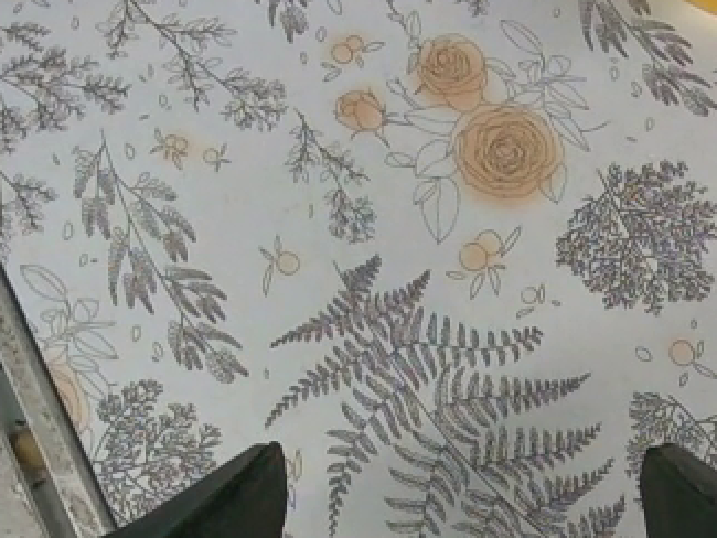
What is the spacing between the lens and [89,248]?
0.326 m

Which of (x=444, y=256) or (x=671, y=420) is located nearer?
(x=671, y=420)

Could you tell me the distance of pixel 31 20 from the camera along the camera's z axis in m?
0.362

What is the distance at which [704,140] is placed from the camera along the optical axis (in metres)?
0.319

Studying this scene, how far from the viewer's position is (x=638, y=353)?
29.3 cm

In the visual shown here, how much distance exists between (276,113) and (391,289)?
0.272 feet

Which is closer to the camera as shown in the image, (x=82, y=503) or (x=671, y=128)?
(x=82, y=503)

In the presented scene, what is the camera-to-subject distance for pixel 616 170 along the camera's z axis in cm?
31.8

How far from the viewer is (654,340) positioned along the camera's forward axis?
0.964 feet

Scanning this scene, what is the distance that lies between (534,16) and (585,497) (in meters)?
0.187

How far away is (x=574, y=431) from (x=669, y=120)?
12.6cm

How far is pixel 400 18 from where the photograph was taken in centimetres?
34.8

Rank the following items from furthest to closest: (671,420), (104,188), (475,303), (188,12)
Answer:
(188,12) > (104,188) > (475,303) > (671,420)

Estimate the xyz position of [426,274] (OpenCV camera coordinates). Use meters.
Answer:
(0.025, 0.002, 0.310)

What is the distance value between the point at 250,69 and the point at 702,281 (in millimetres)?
188

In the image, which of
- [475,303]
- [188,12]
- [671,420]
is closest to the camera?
[671,420]

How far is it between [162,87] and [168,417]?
12.8cm

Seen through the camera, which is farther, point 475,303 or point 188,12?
point 188,12

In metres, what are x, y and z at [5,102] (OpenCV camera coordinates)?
(-0.132, -0.062, 0.350)

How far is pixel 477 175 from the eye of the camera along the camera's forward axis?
0.322 meters

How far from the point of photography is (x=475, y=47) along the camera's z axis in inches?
13.41

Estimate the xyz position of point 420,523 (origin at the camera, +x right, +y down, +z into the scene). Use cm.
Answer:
(2.0, 8.5, 28.1)

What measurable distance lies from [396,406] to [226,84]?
0.141 meters
